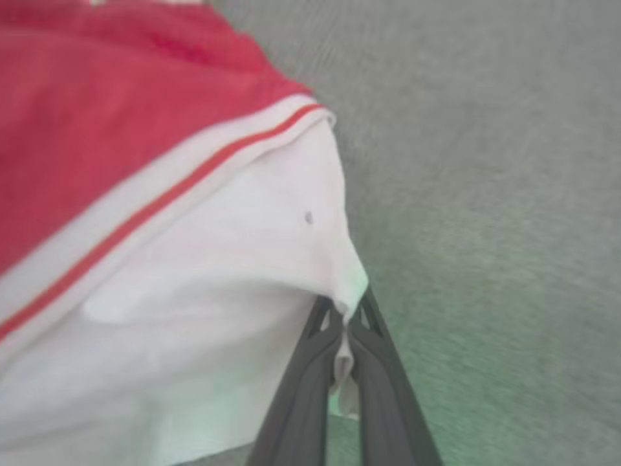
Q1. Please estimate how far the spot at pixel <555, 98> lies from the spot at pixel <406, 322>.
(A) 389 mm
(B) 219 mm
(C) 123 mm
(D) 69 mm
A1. C

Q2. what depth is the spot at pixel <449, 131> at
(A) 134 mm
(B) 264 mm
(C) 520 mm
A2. A

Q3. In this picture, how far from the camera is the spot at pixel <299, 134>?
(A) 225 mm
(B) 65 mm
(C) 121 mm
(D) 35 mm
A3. C

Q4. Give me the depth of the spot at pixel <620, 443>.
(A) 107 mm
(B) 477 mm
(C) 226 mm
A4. A

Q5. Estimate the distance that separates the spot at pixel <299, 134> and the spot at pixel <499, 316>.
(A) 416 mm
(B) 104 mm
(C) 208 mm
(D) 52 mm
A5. B

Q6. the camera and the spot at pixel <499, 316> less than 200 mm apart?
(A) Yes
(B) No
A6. A

